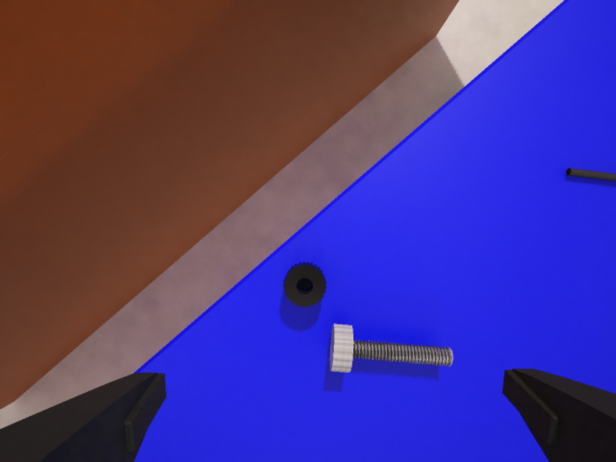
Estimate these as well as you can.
Q1. How far is the spot at (286,235) away from the bolt at (380,350)?
A1. The distance is about 967 mm.

Q2. In terms of depth, which comes first from the camera: the spot at (62,369) or the gear at (304,294)?
A2. The gear at (304,294) is nearer.

Q3. Can you measure the gear at (304,294) to the spot at (472,433)?
A3. About 127 mm apart.

Q4. What distance separates the bolt at (380,350) from the camera?
A4. I'd estimate 185 mm.

Q5. Check whether the spot at (147,282) lies at a greater depth than the spot at (472,433). Yes or no?
A5. yes

Q6. depth from camera for the spot at (286,235)
A6. That's 1145 mm.

